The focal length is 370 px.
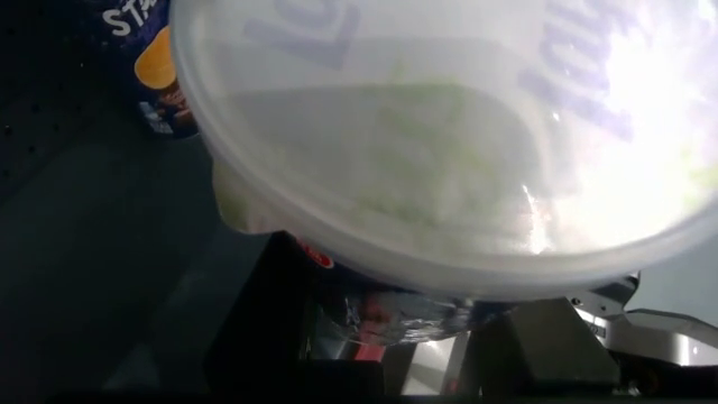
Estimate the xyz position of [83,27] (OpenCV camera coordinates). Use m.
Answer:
(-0.161, -0.108, 0.217)

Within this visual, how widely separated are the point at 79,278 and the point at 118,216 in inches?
2.00

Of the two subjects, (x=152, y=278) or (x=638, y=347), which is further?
(x=638, y=347)

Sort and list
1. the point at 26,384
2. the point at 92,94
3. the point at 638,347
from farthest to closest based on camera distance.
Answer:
the point at 638,347 > the point at 92,94 > the point at 26,384

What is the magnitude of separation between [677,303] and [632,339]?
99 millimetres

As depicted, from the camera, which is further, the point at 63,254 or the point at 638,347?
the point at 638,347

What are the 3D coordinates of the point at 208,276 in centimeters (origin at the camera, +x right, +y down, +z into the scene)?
(-10.9, 4.9, 27.1)

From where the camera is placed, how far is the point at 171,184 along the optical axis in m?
0.296

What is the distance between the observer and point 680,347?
1.268ft

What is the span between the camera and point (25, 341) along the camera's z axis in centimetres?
23.9

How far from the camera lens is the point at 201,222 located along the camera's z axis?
0.937 ft

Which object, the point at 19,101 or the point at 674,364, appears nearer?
the point at 19,101

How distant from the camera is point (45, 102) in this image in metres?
0.277

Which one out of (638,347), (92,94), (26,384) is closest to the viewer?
(26,384)

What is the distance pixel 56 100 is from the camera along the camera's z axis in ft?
0.928

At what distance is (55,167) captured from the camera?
0.951ft

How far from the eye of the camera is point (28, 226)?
0.269 m

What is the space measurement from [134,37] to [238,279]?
0.173 meters

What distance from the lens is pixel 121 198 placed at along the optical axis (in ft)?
0.938

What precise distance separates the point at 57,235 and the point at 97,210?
0.098ft

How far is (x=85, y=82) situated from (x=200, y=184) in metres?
0.124

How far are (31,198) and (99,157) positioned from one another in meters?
0.053

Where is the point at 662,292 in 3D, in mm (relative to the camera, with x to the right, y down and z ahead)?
(380, 103, 453)
